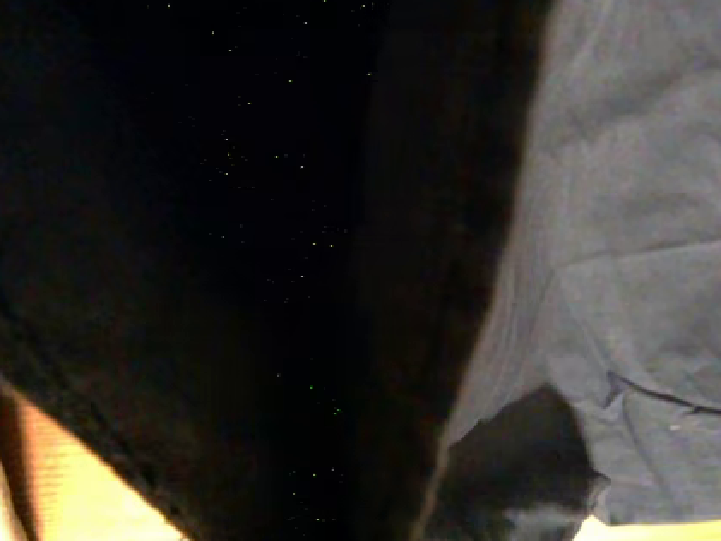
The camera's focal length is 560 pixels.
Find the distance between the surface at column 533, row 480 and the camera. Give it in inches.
10.1
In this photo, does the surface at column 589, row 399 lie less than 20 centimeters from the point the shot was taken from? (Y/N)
N
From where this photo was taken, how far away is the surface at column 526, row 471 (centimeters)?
25.7
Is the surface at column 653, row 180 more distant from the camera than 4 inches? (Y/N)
Y
